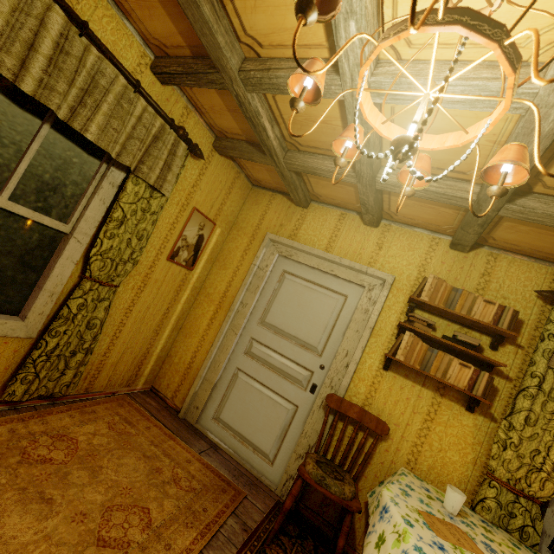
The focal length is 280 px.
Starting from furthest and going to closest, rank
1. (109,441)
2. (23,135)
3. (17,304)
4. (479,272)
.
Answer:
(479,272)
(109,441)
(17,304)
(23,135)

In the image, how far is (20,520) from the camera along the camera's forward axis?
1447 mm

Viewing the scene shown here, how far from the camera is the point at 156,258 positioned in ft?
9.19

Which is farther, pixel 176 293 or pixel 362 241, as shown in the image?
pixel 176 293

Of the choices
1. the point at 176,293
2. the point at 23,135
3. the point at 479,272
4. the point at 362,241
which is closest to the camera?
the point at 23,135

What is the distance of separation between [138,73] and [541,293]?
351 centimetres

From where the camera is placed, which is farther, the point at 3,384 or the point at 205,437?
the point at 205,437

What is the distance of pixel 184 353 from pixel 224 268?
114 centimetres

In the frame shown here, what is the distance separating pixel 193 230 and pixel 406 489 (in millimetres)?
2904

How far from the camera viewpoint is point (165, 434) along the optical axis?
2.69 m

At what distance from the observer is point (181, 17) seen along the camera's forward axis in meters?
1.69

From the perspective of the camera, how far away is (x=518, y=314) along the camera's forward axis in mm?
2135

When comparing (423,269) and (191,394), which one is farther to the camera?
(191,394)

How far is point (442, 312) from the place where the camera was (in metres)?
2.38

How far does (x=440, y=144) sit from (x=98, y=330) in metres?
2.73

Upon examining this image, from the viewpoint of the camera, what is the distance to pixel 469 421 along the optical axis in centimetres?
225

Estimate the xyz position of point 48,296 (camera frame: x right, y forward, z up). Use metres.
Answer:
(-1.72, 2.08, -0.15)

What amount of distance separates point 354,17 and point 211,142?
2.02 m

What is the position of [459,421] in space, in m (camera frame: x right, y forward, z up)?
(1.50, 2.28, -1.19)

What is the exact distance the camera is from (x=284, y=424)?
2.81 m

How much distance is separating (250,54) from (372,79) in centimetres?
82

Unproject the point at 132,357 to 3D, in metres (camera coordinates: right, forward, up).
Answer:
(-1.56, 3.01, -0.88)

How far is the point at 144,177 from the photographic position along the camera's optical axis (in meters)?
2.21
